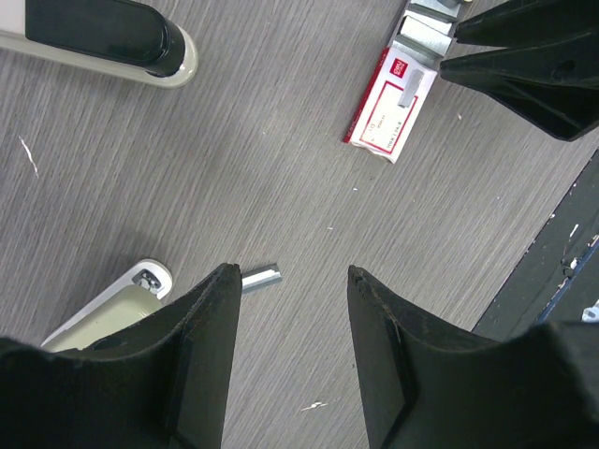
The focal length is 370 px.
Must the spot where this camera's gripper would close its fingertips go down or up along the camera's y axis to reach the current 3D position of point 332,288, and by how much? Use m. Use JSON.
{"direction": "down", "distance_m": 0.032}

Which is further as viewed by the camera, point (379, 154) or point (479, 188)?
point (479, 188)

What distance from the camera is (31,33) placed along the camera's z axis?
0.17 metres

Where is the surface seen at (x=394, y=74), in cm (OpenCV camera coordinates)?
(6.2, -10.1, 24.2)

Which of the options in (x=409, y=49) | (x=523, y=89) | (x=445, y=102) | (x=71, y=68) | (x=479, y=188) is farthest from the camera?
(x=479, y=188)

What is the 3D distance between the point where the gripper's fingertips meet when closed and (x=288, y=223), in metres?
0.12

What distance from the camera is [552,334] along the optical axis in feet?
0.12

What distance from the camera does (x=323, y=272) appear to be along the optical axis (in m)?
0.29

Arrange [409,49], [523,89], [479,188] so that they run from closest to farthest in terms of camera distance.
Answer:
[523,89]
[409,49]
[479,188]

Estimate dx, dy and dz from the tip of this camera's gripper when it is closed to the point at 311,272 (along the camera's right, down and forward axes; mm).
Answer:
(12, 18, 138)

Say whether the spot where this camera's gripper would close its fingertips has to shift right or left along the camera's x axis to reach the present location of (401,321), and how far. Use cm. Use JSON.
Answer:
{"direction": "right", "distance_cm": 2.7}

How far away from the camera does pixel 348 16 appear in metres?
0.24

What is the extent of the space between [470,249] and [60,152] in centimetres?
31.3

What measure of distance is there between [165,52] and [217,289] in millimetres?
125

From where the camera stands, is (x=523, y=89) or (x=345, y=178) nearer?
(x=523, y=89)

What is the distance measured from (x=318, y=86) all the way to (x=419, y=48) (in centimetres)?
7.1

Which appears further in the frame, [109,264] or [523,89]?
[109,264]

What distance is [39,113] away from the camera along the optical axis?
0.22m

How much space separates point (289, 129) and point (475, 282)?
0.21 m

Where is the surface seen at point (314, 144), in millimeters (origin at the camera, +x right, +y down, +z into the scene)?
(10, -57, 257)

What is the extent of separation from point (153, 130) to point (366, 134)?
0.460ft

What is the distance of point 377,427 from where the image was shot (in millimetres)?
96

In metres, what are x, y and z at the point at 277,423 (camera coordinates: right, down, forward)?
(-0.021, 0.176, 0.327)

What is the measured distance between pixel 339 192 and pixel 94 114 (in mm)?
168

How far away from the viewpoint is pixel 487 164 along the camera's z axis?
0.29m

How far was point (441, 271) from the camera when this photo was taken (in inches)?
12.25

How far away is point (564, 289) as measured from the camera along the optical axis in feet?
1.12
